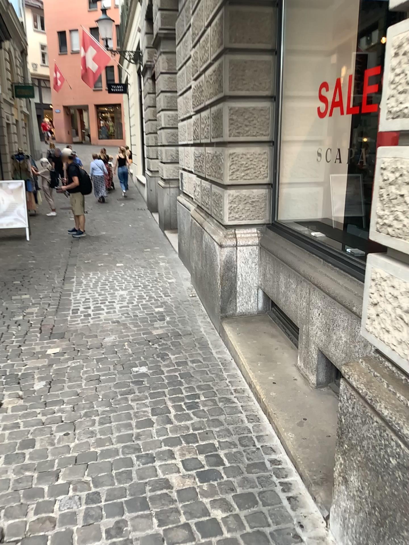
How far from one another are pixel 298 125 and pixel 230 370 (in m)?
1.94

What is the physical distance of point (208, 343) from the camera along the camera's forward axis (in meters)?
3.57

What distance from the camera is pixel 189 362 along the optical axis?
3219 mm

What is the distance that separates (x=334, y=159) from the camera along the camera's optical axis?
3678mm

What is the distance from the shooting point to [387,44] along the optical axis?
4.06 ft

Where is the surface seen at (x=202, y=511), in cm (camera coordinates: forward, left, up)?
(181, 0, -98)

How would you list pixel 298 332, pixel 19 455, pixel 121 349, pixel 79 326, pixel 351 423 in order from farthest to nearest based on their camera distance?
pixel 79 326 → pixel 121 349 → pixel 298 332 → pixel 19 455 → pixel 351 423

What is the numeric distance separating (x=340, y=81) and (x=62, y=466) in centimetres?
244

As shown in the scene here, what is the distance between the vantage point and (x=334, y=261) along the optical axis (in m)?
2.61

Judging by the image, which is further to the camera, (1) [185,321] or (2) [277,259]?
(1) [185,321]

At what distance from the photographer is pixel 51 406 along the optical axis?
2639 millimetres

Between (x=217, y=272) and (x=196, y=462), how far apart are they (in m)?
1.88

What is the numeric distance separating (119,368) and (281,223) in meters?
1.65

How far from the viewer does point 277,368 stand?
2.84m

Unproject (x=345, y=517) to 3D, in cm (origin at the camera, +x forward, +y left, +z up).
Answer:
(158, -49, -87)

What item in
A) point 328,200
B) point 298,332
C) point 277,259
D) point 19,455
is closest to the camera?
point 19,455

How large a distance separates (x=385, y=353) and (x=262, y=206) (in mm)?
2323

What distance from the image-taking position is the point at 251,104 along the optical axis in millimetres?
3346

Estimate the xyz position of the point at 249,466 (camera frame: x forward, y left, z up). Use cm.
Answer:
(208, -21, -92)

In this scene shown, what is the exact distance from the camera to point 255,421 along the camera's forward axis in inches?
96.2

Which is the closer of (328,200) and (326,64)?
(326,64)

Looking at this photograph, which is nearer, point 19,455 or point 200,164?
point 19,455

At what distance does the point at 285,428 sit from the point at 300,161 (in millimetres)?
2134
